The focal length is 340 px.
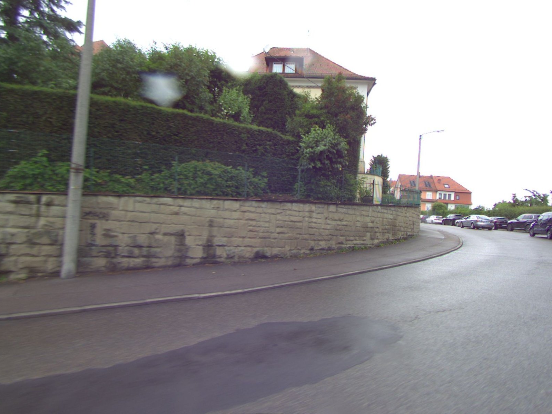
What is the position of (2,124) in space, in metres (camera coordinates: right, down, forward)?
(-6.17, -1.79, 7.47)

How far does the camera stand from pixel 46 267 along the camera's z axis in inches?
287

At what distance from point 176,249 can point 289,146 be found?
564cm

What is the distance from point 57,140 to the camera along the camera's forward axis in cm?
798

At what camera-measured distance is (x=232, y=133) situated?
10547 millimetres

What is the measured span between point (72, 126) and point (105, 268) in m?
3.19

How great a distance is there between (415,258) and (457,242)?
723 cm

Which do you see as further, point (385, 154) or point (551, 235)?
point (385, 154)

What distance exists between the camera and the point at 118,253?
8010 mm

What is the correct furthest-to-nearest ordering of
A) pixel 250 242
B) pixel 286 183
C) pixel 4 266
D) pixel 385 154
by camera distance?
pixel 385 154
pixel 286 183
pixel 250 242
pixel 4 266

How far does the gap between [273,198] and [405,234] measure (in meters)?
10.8

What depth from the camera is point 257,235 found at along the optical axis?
10.4m

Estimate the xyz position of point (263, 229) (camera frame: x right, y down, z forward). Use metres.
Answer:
(-0.39, 0.67, 10.54)

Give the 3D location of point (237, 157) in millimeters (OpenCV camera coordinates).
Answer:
(-1217, -1492, 10728)

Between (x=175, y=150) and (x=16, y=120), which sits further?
(x=175, y=150)

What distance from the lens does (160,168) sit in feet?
29.4

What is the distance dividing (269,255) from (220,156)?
3297 millimetres

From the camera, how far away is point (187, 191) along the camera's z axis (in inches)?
367

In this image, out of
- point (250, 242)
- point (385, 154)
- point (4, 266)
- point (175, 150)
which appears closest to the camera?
point (4, 266)

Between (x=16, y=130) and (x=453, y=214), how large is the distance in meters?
52.5

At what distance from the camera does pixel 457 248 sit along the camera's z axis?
15.3 metres

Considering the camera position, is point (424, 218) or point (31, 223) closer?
point (31, 223)

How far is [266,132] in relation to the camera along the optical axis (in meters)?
11.5
